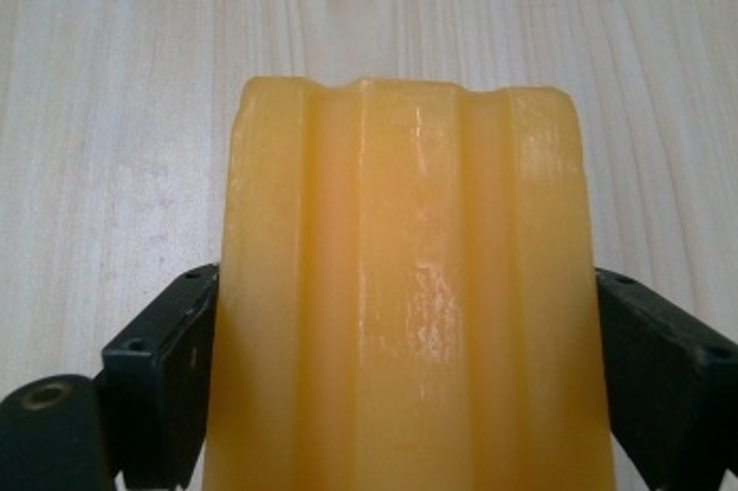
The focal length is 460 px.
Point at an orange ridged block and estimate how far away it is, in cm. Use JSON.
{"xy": [409, 385], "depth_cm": 7.4}
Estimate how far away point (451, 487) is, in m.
0.07
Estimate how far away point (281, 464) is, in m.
0.07
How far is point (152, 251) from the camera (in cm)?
17.4
